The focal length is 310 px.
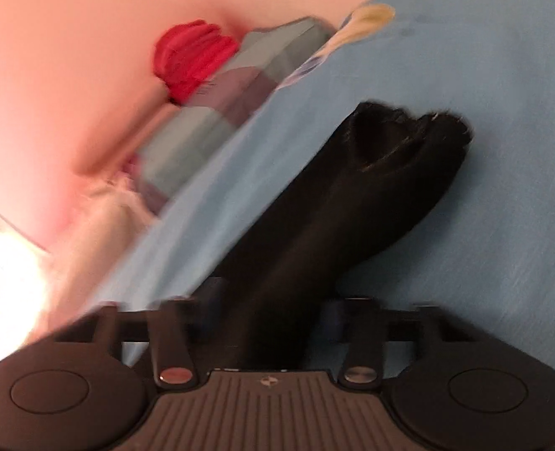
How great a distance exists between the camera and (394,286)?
0.125m

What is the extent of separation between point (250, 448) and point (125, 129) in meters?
1.177

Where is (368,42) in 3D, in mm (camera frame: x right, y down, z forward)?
(95, -187, 274)

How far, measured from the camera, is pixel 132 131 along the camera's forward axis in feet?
3.375

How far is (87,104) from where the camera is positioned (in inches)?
43.39

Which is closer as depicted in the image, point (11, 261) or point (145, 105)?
point (145, 105)

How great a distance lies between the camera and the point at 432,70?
185 mm

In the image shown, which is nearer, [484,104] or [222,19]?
[484,104]

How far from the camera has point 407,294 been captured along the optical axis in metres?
0.119

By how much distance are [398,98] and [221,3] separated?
3.962 feet

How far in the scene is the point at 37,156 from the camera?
109.2cm

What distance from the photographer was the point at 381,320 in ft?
0.269

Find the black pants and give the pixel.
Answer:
(344, 197)

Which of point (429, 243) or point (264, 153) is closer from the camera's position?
point (429, 243)

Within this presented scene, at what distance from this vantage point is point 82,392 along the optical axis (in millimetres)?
46

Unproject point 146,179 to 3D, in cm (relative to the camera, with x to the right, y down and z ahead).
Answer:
(-34.1, -11.6, 76.2)

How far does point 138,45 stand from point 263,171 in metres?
1.246

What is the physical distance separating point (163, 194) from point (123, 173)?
0.297 m
